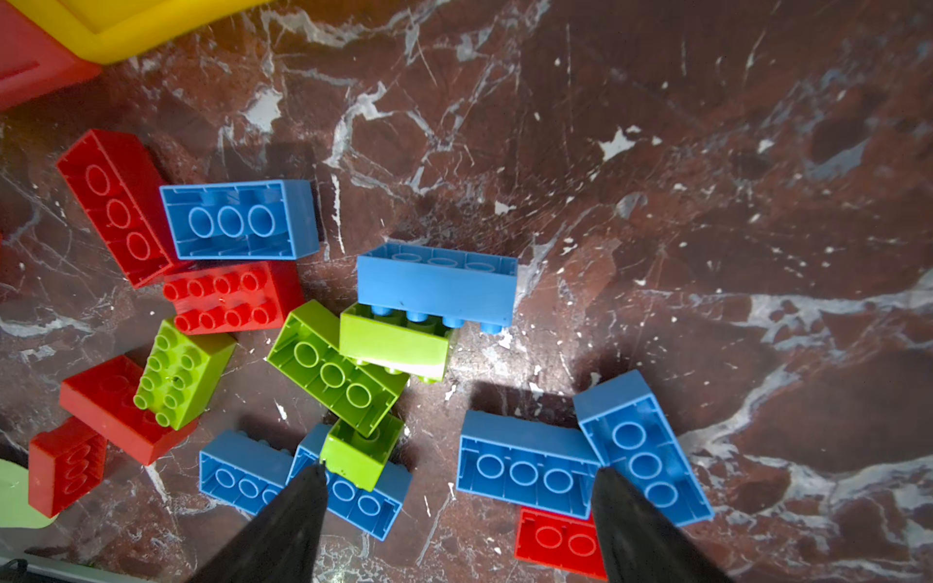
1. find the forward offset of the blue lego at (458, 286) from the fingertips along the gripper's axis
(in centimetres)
5.3 cm.
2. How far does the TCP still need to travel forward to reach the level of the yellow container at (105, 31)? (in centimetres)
8.8 cm.
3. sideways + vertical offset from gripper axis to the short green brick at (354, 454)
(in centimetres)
4.7 cm left, 5.3 cm down.
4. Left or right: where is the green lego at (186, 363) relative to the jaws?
Left.
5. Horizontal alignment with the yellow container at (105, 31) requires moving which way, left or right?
Left.
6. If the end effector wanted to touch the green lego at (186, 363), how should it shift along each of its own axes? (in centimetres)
14.6 cm left, 2.6 cm down, 8.6 cm forward.
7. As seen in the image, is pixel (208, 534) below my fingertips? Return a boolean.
True.
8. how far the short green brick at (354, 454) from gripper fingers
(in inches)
3.4 in.
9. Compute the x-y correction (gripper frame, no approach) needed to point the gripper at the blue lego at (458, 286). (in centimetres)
0.3 cm right, 3.3 cm up.
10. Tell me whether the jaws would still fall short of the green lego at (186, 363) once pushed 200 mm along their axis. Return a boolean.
False
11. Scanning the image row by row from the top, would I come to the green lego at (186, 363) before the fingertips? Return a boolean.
True.
